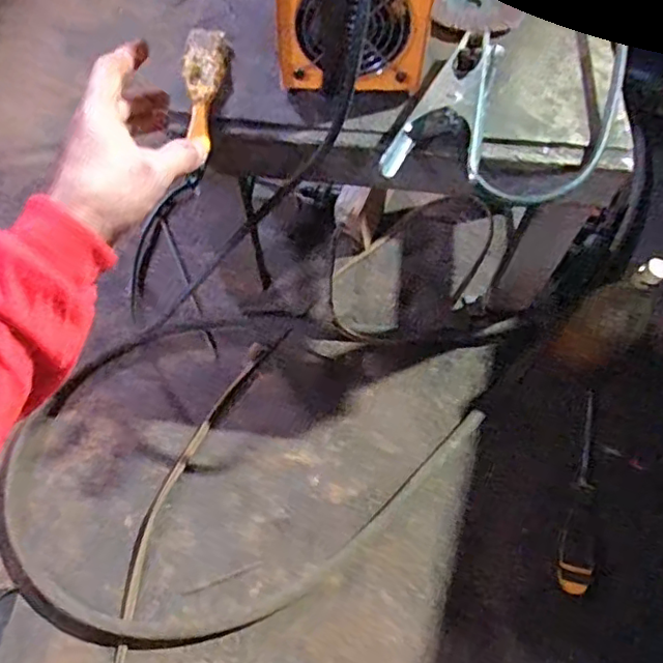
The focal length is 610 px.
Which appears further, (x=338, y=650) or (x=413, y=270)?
(x=413, y=270)

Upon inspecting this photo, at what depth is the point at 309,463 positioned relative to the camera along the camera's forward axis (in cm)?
66.1

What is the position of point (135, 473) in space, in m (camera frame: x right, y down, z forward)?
(-0.210, 0.152, 0.653)

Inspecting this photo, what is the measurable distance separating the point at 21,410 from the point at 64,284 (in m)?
0.083

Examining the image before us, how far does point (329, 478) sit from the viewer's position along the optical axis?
2.146ft

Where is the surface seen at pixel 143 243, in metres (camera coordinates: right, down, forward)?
(-0.239, -0.111, 0.778)

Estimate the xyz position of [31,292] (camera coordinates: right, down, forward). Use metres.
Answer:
(-0.165, -0.021, 0.336)

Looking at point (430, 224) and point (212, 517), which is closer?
point (212, 517)

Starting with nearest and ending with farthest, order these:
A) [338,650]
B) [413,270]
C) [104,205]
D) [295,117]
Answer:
[104,205]
[295,117]
[338,650]
[413,270]

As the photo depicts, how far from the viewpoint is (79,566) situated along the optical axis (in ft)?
1.971

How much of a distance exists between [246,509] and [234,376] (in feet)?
0.487

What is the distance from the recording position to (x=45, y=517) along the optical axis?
0.620 metres

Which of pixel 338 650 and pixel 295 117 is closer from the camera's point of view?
pixel 295 117

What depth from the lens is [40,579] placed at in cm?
58.9

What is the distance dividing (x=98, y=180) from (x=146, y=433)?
38.3 centimetres

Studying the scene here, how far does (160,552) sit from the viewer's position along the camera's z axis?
611mm

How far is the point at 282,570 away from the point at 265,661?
0.081 metres

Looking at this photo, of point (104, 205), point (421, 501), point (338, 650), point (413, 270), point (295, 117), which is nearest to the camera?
point (104, 205)

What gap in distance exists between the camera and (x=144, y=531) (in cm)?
62.1

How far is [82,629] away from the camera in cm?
57.6

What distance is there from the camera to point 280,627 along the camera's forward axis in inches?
23.19

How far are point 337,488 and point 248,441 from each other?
10.9 cm

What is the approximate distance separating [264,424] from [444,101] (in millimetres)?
384
